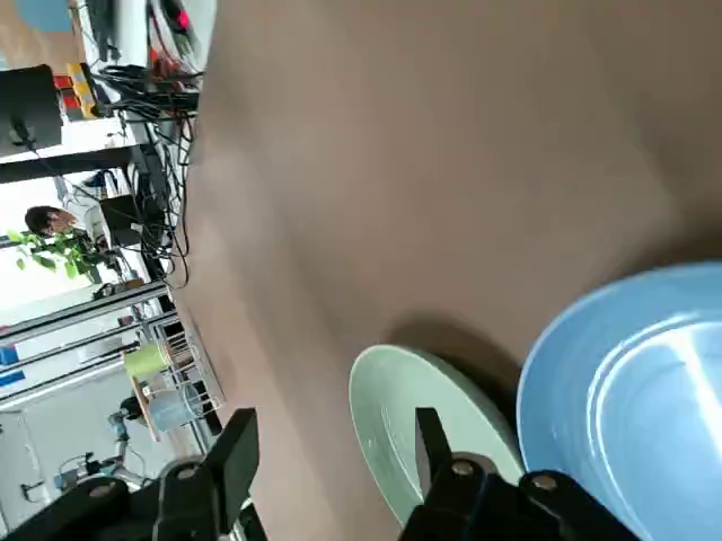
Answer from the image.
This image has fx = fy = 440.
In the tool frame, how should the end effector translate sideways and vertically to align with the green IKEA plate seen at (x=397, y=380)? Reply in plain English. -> The sideways and vertical offset from the gripper's axis to the green IKEA plate seen at (x=397, y=380) is 0.036 metres right and 0.054 metres down.
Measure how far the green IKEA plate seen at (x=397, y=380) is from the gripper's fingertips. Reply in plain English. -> About 0.199 metres from the green IKEA plate seen at (x=397, y=380).
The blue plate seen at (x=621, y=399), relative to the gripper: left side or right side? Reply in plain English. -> Right, as far as I can tell.
